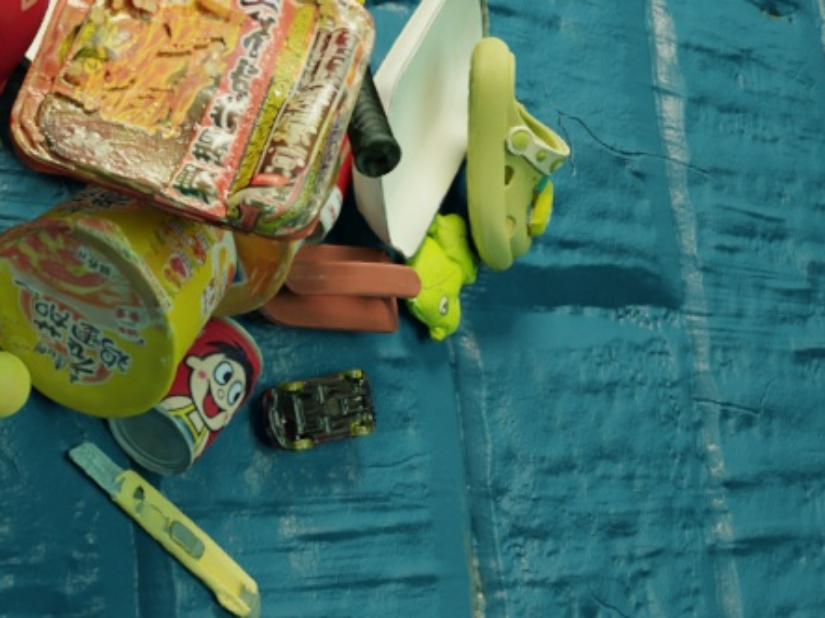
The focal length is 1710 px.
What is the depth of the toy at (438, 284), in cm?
132.8
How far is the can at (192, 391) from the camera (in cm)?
110.8
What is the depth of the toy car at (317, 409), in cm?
120.7
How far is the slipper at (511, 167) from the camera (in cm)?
133.3
